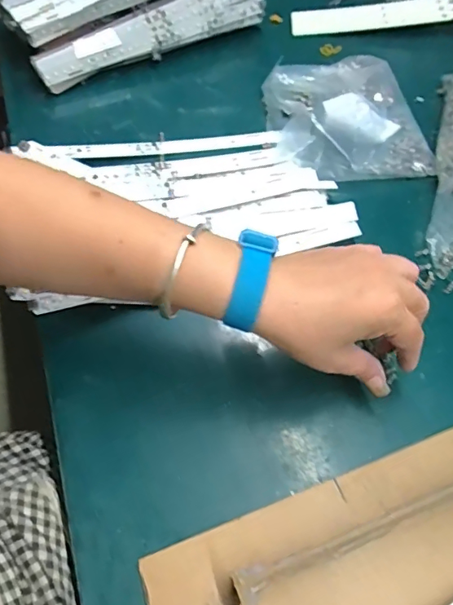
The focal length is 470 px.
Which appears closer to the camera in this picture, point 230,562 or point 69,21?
point 230,562

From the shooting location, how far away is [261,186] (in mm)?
447

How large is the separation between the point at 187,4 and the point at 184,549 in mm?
592

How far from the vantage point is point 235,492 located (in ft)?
1.047

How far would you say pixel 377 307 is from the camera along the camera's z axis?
0.904 ft

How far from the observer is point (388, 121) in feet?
1.704

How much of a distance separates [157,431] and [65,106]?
16.86 inches

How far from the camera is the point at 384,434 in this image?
1.118 ft

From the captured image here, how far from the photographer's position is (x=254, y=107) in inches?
26.69

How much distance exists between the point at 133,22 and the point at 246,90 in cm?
17.9

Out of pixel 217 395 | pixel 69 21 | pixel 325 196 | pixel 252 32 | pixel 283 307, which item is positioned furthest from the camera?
pixel 252 32

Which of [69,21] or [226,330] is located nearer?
[226,330]

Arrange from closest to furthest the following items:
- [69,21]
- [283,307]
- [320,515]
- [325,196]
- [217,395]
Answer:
[283,307] < [320,515] < [217,395] < [325,196] < [69,21]

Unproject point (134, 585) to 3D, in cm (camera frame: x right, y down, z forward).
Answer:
(-5.7, 17.5, 29.0)

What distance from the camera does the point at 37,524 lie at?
0.332m

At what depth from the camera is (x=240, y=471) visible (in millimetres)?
328

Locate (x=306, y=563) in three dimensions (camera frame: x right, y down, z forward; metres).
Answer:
(0.050, 0.163, 0.294)

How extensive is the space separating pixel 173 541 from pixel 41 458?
158 millimetres

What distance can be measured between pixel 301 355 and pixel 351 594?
0.483 ft

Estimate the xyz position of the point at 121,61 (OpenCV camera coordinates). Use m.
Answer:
(-0.125, -0.286, 0.560)

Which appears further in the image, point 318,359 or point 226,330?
point 226,330

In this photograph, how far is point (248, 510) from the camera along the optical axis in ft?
1.024

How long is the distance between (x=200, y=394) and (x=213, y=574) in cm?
12.3
